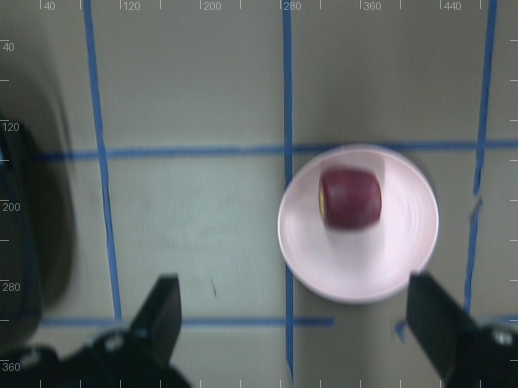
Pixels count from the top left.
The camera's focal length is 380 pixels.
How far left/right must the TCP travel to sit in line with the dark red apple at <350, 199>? 7.5 centimeters to the right
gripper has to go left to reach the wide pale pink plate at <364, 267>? no
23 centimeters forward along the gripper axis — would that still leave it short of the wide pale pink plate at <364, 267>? yes
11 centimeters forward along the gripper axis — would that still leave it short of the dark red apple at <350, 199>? yes
